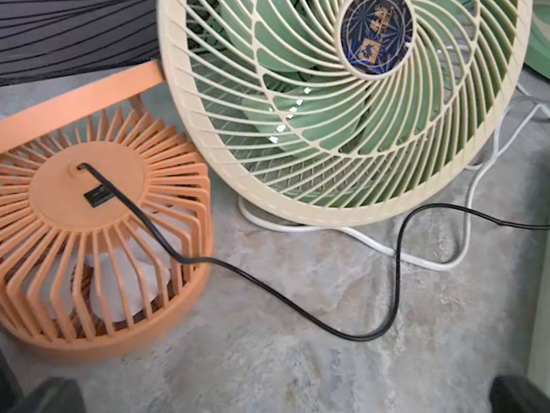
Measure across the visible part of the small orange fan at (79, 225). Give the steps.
Actual size ≈ 12.3 cm
Endpoints: (24, 111), (138, 346)
Size in the image = √((138 − 24)² + (346 − 111)²) = 261 px
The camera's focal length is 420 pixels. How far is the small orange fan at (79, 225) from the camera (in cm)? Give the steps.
Depth = focal length × actual size ÷ size in the image = 420 × 12.3 ÷ 261 = 19.8 cm
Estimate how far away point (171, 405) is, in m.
0.215
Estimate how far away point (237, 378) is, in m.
0.227
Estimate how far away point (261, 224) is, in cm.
28.9
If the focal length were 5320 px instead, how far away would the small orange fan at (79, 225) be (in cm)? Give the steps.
Depth = focal length × actual size ÷ size in the image = 5320 × 12.3 ÷ 261 = 250.7 cm
